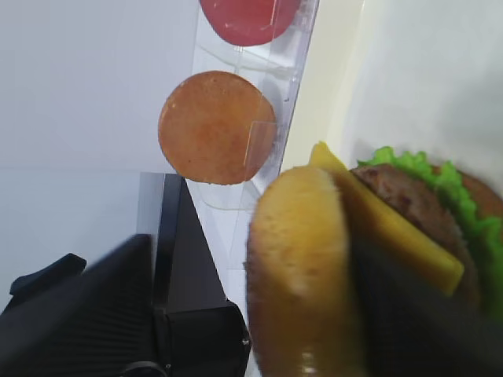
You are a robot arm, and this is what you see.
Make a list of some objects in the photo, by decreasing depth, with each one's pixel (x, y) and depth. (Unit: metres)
clear plastic tray: [275, 67], 0.337 m
red tomato slice: [240, 23], 0.288 m
yellow cheese slice: [367, 214], 0.135 m
brown burger patty: [409, 196], 0.130 m
green lettuce: [482, 236], 0.121 m

